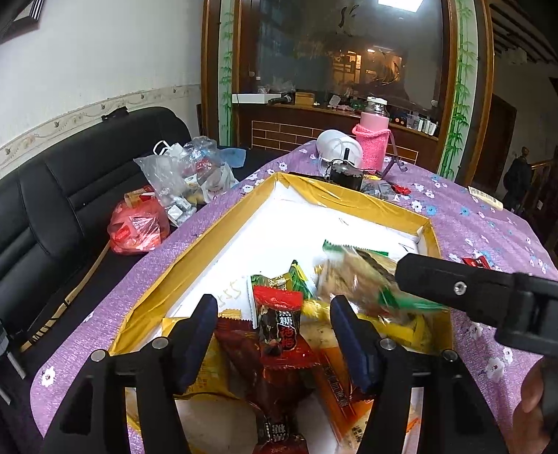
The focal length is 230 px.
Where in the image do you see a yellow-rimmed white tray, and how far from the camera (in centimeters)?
[357, 198], 29.3 centimeters

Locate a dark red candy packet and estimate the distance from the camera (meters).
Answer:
[277, 323], 0.140 meters

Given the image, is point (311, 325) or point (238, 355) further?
point (311, 325)

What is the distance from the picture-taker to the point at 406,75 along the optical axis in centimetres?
94.6

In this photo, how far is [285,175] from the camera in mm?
312

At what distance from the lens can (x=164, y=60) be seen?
3.540 ft

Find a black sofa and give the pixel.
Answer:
(56, 205)

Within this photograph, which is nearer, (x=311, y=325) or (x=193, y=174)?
(x=311, y=325)

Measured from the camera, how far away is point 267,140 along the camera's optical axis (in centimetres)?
130.3

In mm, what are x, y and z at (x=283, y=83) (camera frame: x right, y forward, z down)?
(32, 1259, -930)

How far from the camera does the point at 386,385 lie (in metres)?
0.051

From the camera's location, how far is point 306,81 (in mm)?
1218

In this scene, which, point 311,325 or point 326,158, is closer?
point 311,325

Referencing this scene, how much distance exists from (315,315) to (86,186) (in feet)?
3.251

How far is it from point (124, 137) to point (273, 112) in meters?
0.815

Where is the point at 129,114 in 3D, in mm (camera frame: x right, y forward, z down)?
(-780, 891, -610)

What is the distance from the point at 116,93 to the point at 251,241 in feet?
4.325

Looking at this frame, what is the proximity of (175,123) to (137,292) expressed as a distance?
124.5cm

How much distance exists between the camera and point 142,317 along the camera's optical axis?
138 mm

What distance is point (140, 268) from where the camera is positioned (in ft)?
0.685
